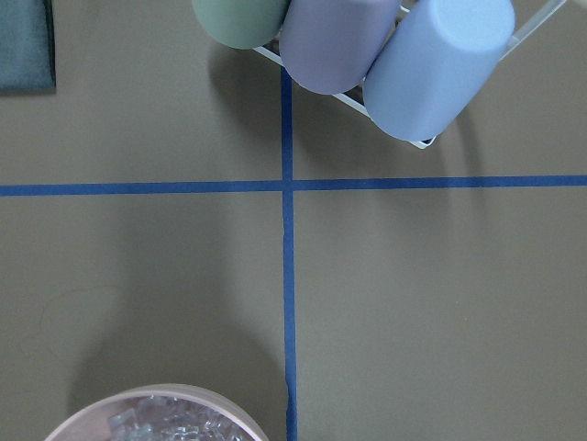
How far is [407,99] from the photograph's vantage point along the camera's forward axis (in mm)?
293

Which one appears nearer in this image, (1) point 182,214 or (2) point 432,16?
(2) point 432,16

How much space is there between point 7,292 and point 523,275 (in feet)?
1.571

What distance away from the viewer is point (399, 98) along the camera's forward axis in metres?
0.298

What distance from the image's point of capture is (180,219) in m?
0.395

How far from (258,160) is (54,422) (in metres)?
0.303

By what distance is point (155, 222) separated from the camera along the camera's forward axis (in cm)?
39.4

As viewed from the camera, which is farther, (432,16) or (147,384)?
(147,384)

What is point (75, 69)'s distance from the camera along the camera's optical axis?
1.310 ft

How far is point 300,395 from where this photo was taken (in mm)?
389

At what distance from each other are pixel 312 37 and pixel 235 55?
0.136 meters

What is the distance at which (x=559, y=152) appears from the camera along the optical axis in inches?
15.88

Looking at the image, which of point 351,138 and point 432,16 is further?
point 351,138

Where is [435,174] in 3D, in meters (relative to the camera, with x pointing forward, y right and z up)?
(0.401, 0.133, 0.042)

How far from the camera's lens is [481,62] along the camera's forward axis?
250 mm

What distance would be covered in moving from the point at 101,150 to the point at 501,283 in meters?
0.394

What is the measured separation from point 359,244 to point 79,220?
261mm

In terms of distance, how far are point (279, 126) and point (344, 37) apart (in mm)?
134

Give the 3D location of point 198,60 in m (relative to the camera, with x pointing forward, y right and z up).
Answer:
(0.402, -0.091, 0.150)

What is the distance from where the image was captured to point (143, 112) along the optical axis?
399mm

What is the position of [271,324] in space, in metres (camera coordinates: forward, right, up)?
(0.392, -0.022, -0.097)
